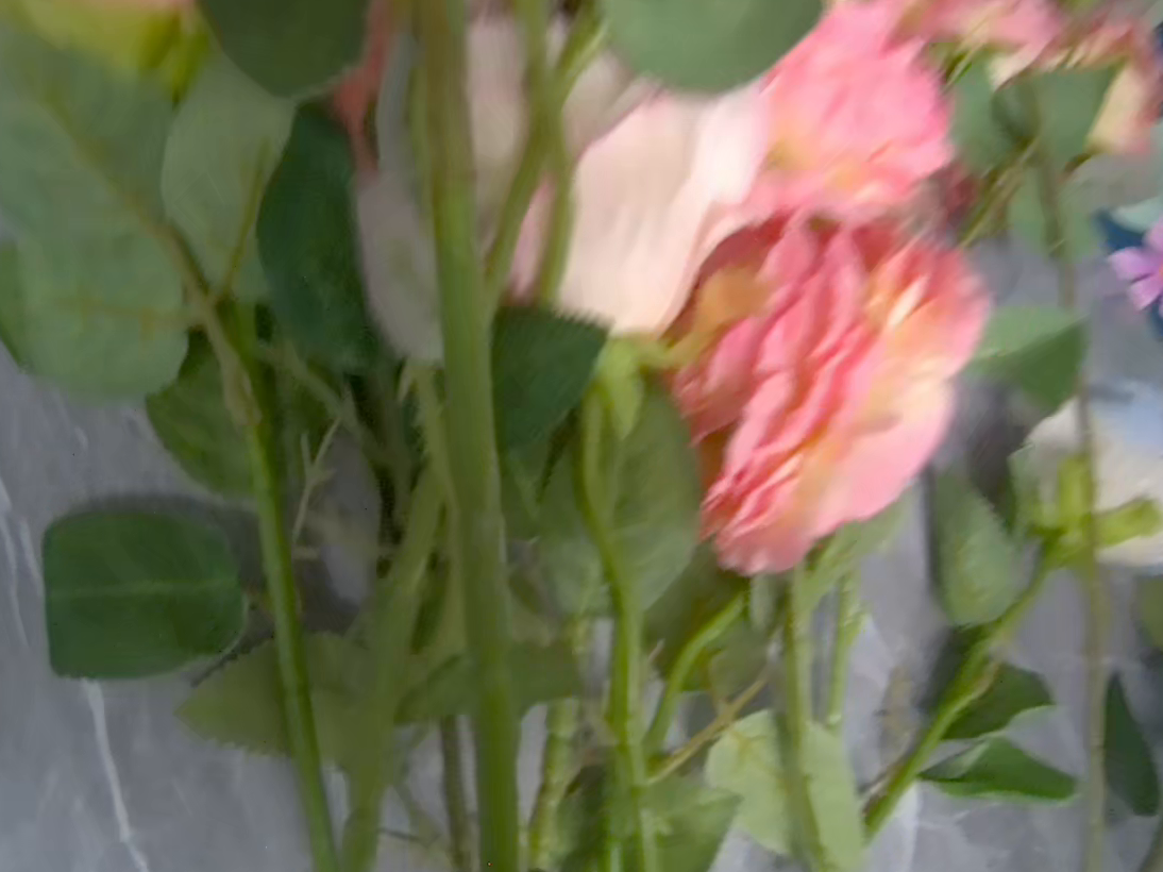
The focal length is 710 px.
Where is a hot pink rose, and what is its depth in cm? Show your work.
Pixel: (833, 322)
Opposite edges: (687, 350), (938, 443)
Apparent span = √((938 − 687)² + (443 − 350)²) = 268 px
True span ≈ 5.5 cm
Distance = focal length × true span ÷ apparent span = 710 × 5.5 ÷ 268 = 14.6 cm
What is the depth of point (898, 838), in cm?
23.9
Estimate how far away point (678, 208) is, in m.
0.13
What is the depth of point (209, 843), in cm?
14.7
